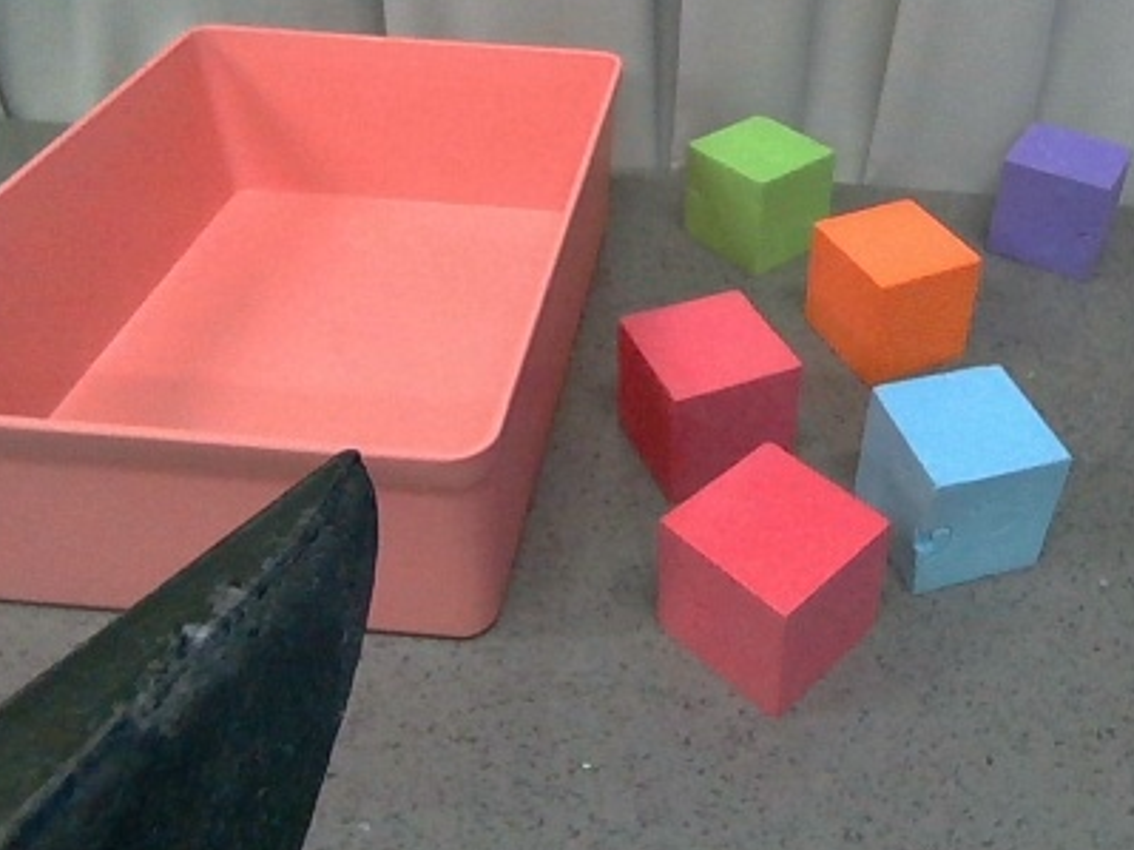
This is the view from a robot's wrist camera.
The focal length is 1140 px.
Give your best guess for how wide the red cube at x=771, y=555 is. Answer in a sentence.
The true width of the red cube at x=771, y=555 is 8.4 cm.

